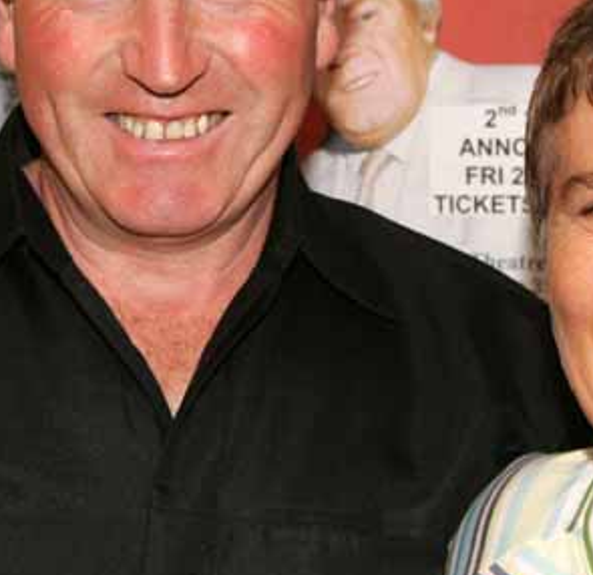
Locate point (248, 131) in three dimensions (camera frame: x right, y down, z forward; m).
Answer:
(-0.05, -0.17, 1.90)

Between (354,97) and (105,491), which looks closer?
(105,491)

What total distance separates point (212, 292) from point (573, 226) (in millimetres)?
571

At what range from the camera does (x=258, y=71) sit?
1876mm

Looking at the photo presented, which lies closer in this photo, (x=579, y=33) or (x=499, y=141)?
(x=579, y=33)

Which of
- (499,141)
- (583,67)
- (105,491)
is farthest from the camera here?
(499,141)

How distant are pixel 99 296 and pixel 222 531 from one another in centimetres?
30

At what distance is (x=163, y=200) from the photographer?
1885 mm

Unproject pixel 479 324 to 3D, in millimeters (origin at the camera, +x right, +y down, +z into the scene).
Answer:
(227, 46, 2100)

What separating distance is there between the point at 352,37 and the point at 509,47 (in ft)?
0.80

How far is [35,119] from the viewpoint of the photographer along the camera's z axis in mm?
1913

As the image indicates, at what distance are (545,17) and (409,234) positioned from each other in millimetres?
541

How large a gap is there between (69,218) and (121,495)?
0.36 metres

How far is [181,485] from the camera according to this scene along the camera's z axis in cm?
185

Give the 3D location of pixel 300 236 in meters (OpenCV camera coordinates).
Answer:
(0.00, -0.06, 2.04)

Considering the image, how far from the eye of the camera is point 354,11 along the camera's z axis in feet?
8.52

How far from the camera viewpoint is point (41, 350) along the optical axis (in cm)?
192

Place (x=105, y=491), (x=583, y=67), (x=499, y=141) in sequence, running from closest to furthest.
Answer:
(x=583, y=67) → (x=105, y=491) → (x=499, y=141)

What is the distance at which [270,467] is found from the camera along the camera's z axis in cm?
191

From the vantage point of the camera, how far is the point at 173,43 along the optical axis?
5.95ft

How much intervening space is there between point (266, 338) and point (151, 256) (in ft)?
0.54

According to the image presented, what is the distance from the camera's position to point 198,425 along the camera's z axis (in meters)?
1.89

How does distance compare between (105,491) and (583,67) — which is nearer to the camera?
(583,67)
